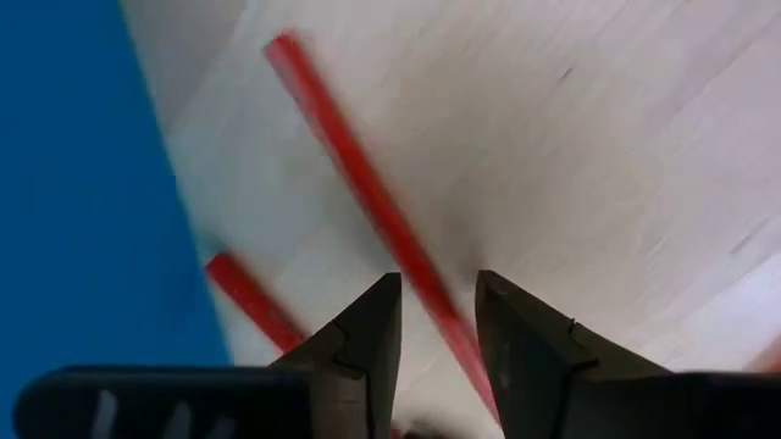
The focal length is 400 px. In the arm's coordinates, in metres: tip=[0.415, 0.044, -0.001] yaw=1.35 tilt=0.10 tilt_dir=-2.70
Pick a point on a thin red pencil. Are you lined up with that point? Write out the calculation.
Thin red pencil: pixel (286, 55)
Where the gripper would land: (430, 287)
Gap right in the image ≈ -0.036 m
Gap up in the image ≈ 0.062 m
Image right, in the arm's axes = (cos(yaw), sin(yaw)) = (cos(1.35), sin(1.35)) = (0.219, 0.976)
Image up, in the arm's axes = (-sin(yaw), cos(yaw)) = (-0.976, 0.219)
Move = gap right * image right + gap up * image up = -0.036 * (0.219, 0.976) + 0.062 * (-0.976, 0.219) = (-0.068, -0.022) m
Target = tip + move = (0.415, 0.044) + (-0.068, -0.022) = (0.347, 0.022) m
Distance to move = sqrt((-0.068)^2 + (-0.022)^2) = 0.071 m
Lined up (within 0.02 m)? 0.071 >= 0.02, so no
